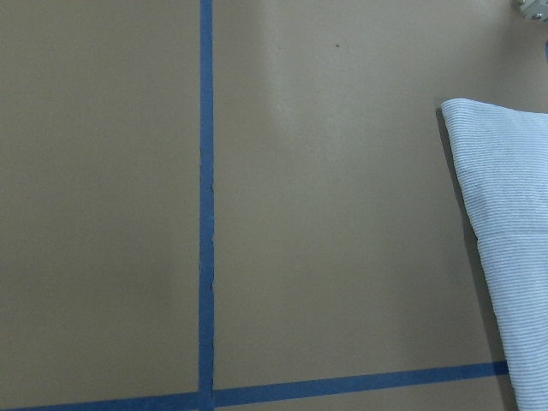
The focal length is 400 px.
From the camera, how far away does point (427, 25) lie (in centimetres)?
41.1

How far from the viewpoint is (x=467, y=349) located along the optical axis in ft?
1.000

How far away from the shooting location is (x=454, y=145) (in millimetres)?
363

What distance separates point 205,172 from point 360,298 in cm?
14.5

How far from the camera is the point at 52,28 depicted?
285 mm

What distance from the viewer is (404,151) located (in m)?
0.348

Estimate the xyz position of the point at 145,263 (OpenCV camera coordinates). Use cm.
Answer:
(-8.2, 3.5, 25.4)

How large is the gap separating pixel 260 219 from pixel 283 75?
12.9 centimetres

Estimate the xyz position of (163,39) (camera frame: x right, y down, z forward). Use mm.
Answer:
(-86, -131, 309)

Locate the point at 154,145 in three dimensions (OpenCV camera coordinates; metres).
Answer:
(-0.084, -0.044, 0.280)

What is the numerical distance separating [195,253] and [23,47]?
0.611ft

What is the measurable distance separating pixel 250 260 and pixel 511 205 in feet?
0.820

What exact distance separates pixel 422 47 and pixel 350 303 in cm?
27.1

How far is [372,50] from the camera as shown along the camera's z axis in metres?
0.375

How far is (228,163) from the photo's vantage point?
293 millimetres

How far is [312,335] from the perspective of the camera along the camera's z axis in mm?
272

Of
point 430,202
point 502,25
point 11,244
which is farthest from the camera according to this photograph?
point 502,25

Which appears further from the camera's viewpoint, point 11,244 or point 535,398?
point 535,398

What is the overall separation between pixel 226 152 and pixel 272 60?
98mm

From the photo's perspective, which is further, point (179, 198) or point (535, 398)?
point (535, 398)

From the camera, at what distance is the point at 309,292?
281 mm

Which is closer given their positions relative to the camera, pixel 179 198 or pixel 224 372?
pixel 224 372

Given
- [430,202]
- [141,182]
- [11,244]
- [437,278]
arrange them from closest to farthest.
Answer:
[11,244], [141,182], [437,278], [430,202]
